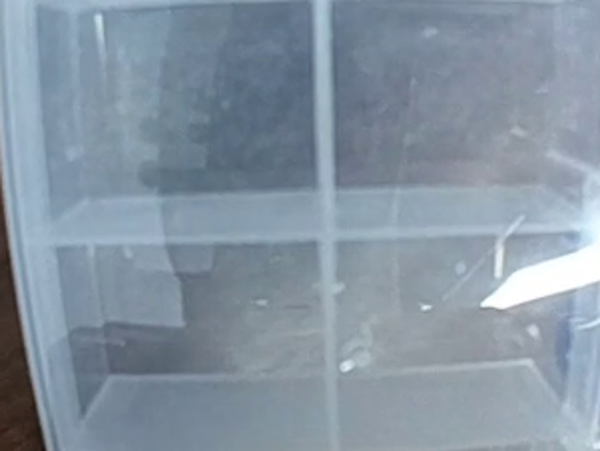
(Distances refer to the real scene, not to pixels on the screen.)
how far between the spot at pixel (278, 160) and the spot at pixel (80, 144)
My estimate is 0.8 inches.
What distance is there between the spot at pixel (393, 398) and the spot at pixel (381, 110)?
Looks like 1.2 inches.
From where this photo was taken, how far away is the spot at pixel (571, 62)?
That's 2.6 inches.
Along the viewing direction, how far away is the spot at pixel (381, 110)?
2.7 inches.
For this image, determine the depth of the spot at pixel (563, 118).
The spot at pixel (563, 118) sits about 2.7 inches away.
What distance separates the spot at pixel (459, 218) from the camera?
That's 2.7 inches.
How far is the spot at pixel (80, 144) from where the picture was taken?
Maybe 2.6 inches.
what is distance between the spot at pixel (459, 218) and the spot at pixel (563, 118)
roughly 0.6 inches
